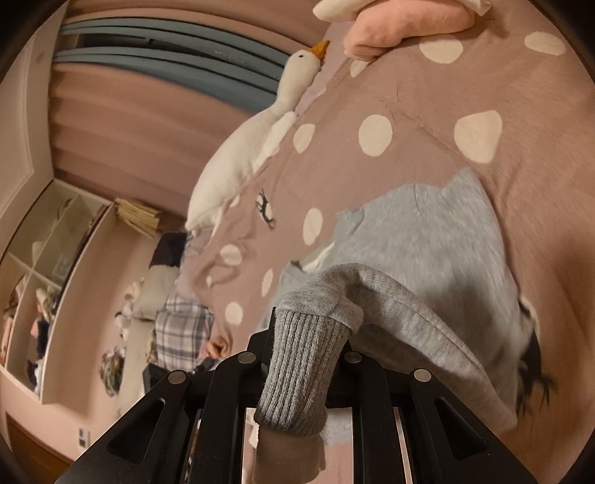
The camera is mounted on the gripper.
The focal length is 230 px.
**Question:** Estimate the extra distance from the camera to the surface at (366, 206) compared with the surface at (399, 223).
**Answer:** Roughly 0.065 m farther from the camera.

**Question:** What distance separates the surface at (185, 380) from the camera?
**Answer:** Maybe 0.064 m.

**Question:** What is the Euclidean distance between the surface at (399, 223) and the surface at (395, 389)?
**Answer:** Close to 0.183 m.

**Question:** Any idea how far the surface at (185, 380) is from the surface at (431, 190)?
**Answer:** Roughly 0.224 m.

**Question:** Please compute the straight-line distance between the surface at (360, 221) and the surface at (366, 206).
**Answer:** It's about 0.022 m.

